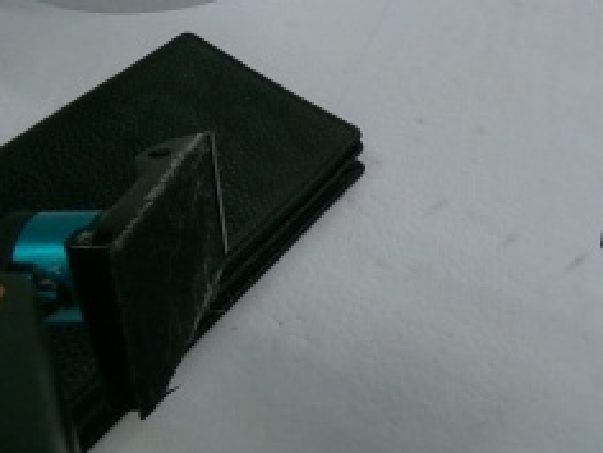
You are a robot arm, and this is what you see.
please estimate depth for the wallet at 72,180
(Unit: centimetres)

18.1 cm

Please tell me whether the point at 159,88 or the point at 167,213 is farther from the camera.

the point at 159,88

So which is further, the point at 307,21 or the point at 300,277?

the point at 307,21

Estimate the true distance between the wallet at 72,180 and the point at 167,213. (Unit: centimetres)

10.3 cm

Farther one, the point at 328,72 or the point at 540,433?

the point at 328,72

distance from camera to the point at 366,134 (centimetres)?

21.1 cm

